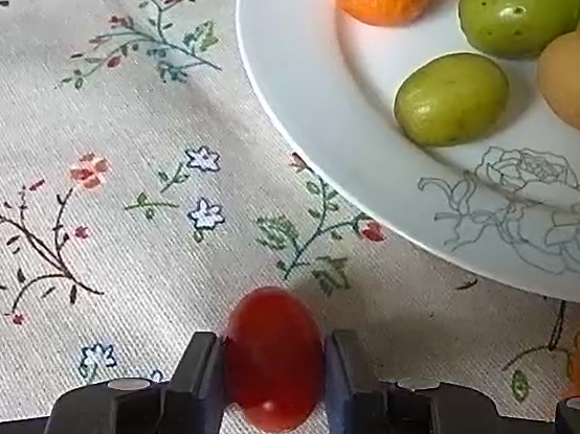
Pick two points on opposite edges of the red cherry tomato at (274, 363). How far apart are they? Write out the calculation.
True size ~ 3.0 cm
Edge pixels: (274, 287), (274, 433)
Size in pixels = 433 - 287 = 146 px
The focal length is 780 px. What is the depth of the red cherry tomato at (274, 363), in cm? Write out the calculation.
Depth = focal length * true size / size in pixels = 780 * 3.0 / 146 = 16.0 cm
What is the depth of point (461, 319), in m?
0.18
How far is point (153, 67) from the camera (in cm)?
23.4
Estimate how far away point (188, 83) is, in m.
0.23
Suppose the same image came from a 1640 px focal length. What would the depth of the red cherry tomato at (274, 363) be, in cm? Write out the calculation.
Depth = focal length * true size / size in pixels = 1640 * 3.0 / 146 = 33.7 cm
